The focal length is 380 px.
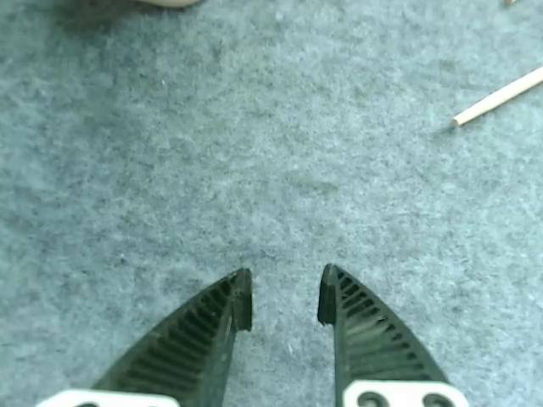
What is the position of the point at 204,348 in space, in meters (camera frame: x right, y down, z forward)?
(-0.017, 0.032, 0.087)

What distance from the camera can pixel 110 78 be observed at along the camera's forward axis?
0.145m

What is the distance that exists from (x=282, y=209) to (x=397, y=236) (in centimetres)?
4.7

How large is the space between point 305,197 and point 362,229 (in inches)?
1.02

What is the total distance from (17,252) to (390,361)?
0.125m

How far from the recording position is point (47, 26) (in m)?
0.144

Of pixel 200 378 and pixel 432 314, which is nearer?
pixel 200 378

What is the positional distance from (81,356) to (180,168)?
72mm

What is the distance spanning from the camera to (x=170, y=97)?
0.147 m

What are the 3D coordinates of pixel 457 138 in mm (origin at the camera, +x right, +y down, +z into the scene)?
(74, -28, 161)

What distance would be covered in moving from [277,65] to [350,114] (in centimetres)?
3.5

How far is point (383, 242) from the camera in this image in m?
0.150

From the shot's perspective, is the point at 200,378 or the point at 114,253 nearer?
the point at 200,378

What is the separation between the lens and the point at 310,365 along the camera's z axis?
13.9 cm

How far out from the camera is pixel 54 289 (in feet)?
0.430

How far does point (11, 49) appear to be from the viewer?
141 millimetres

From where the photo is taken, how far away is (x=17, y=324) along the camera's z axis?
128mm

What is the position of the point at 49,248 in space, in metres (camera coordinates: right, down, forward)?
(-0.080, 0.015, 0.133)

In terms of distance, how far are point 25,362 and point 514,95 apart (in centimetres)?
21.6

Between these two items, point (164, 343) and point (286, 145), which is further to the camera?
point (286, 145)

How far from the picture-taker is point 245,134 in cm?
14.8
